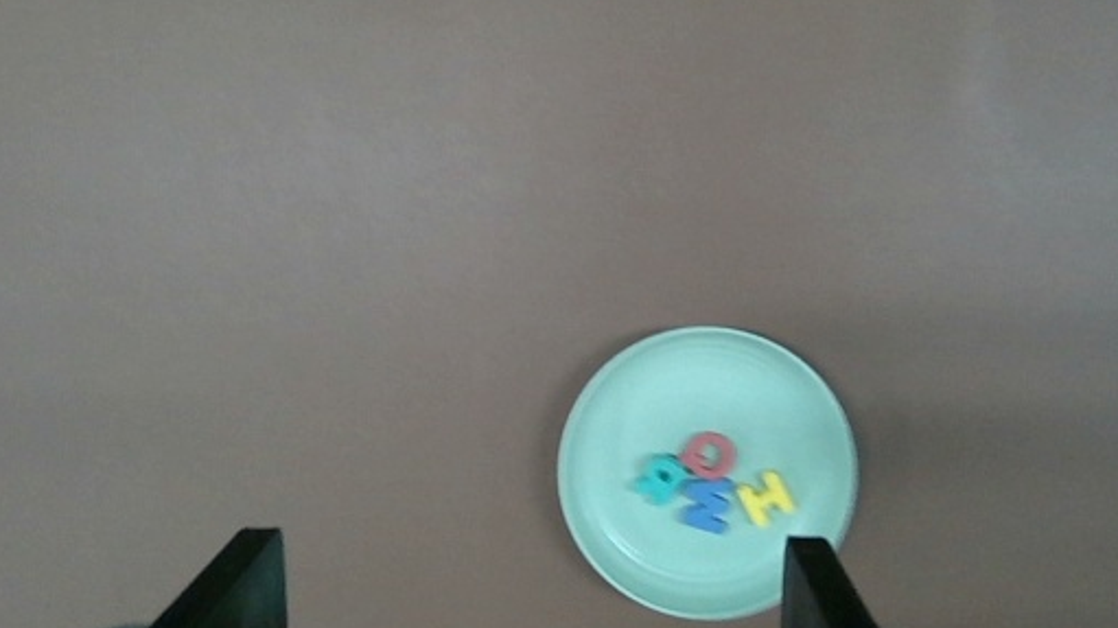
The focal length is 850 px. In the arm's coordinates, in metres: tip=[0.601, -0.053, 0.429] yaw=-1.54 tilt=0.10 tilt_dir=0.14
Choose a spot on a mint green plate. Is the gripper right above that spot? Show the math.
Mint green plate: at (677, 386)
Spot straight below the gripper: (583, 354)
Offset right in the image ≈ 0.064 m
Offset up in the image ≈ -0.023 m
Image right, in the arm's axes = (cos(yaw), sin(yaw)) = (cos(-1.54), sin(-1.54)) = (0.031, -1.000)
Image up, in the arm's axes = (-sin(yaw), cos(yaw)) = (1.000, 0.031)
Move = offset right * image right + offset up * image up = 0.064 * (0.031, -1.000) + (-0.023) * (1.000, 0.031) = (-0.021, -0.065) m
Target = tip + move = (0.601, -0.053) + (-0.021, -0.065) = (0.580, -0.118) m
Length of the move = sqrt((-0.021)^2 + (-0.065)^2) = 0.068 m
Lined up (within 0.02 m)? 0.068 >= 0.02, so no
